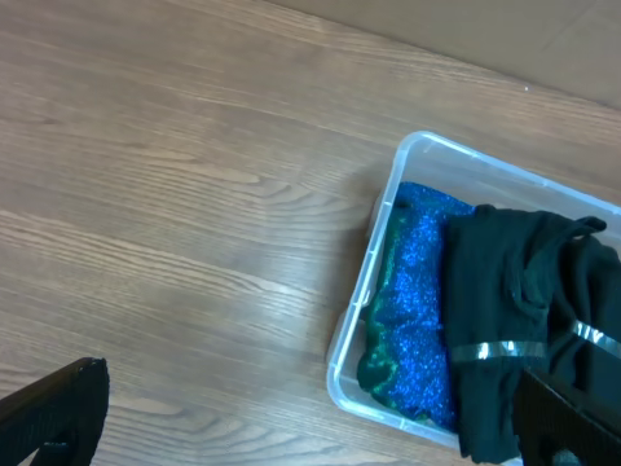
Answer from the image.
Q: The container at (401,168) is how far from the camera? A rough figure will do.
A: 16 inches
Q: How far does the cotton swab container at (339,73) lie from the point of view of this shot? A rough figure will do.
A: can't see any cotton swab container
